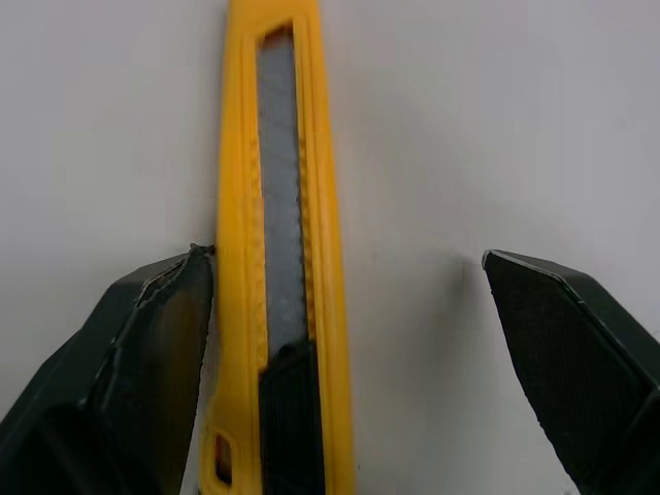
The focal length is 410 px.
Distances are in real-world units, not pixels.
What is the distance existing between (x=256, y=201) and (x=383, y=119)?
40 millimetres

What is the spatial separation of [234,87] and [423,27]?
2.11 inches

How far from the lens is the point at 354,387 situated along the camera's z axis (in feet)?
0.306

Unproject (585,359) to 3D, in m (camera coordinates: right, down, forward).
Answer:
(0.041, 0.018, 0.064)

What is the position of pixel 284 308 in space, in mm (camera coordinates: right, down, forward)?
(-10, 14, 90)

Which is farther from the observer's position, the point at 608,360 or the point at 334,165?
the point at 334,165

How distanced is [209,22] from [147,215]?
5.5cm

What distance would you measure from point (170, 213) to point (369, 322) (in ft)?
0.182

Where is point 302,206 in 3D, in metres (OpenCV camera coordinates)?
(-0.007, -0.009, 0.095)

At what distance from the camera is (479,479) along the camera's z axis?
0.090 metres

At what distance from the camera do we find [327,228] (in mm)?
95

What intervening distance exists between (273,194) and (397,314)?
41 mm

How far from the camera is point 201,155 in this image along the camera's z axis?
102 mm

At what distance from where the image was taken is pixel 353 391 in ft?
0.306

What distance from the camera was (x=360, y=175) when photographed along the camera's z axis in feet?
0.334

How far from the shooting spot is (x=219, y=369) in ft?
0.298

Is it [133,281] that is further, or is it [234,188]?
[234,188]

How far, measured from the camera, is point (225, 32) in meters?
0.107

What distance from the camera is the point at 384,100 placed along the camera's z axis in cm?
10.6

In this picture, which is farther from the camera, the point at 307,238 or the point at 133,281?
the point at 307,238
